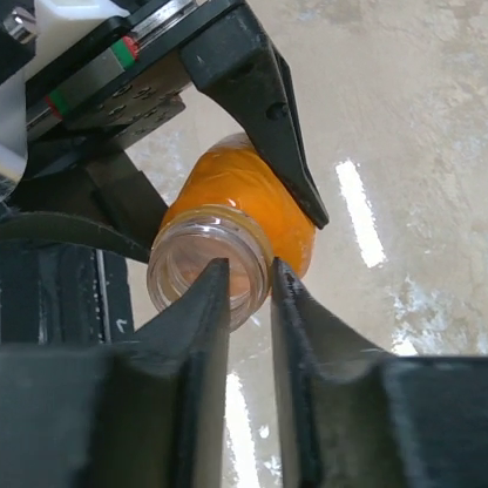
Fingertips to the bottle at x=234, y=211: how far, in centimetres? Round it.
approx. 2 cm
